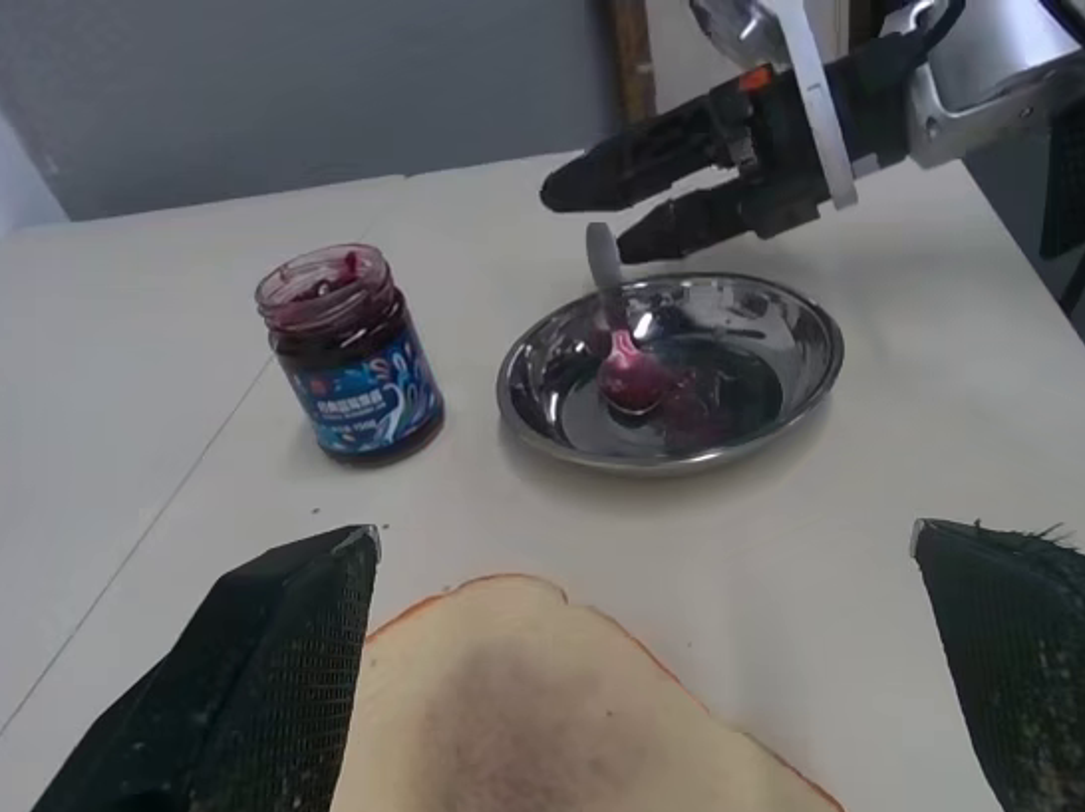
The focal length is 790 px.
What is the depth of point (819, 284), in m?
0.39
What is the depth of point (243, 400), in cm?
40.3
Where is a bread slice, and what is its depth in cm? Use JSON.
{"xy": [541, 795], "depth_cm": 20.0}
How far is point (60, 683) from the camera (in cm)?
27.3
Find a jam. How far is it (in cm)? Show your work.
Position in the image: (334, 308)
Endpoints: (312, 252), (389, 461)
Apparent size = √((389 − 312)² + (461 − 252)²) = 223 px
Real size ≈ 9.1 cm
Distance = focal length × real size ÷ apparent size = 790 × 9.1 ÷ 223 = 32.2 cm
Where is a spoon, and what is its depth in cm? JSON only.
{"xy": [630, 376], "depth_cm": 33.8}
